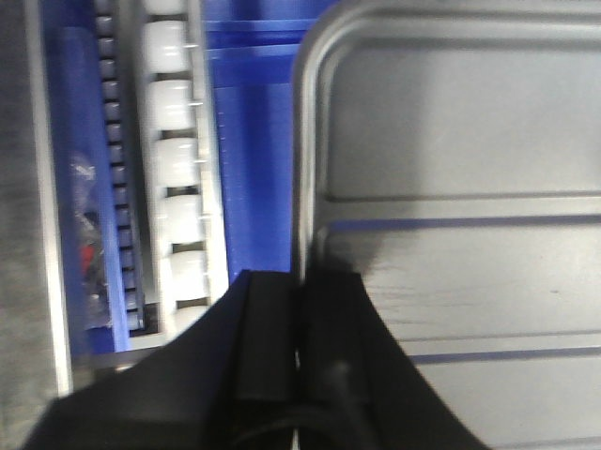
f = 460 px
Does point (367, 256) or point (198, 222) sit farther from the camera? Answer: Point (198, 222).
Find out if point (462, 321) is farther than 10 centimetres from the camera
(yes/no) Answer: Yes.
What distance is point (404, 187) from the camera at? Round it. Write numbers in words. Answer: Twelve centimetres.
